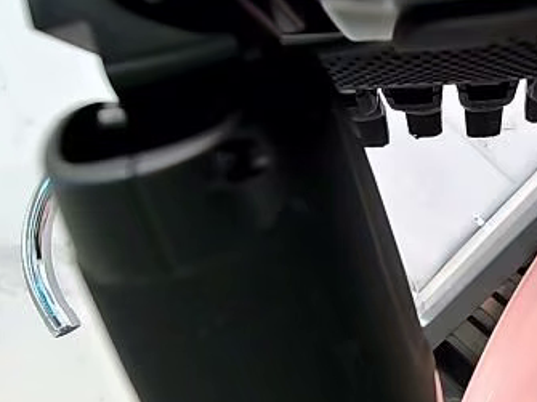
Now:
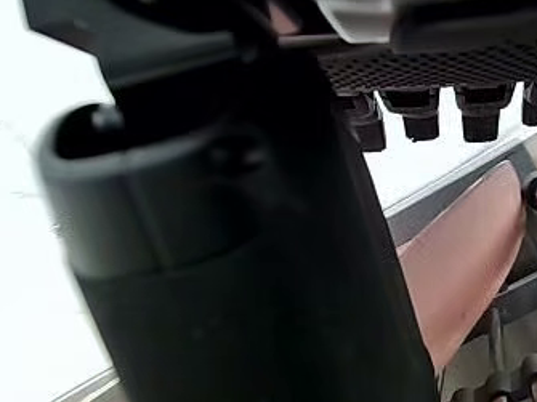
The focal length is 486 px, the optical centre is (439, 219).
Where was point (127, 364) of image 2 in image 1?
on the gripper
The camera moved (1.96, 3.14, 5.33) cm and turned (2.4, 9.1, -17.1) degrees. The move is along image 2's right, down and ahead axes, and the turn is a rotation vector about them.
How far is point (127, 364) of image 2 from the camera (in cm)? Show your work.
Match in image 1: it moves with the camera, so can't triangulate
Depth by eye ≈ 5.3 cm
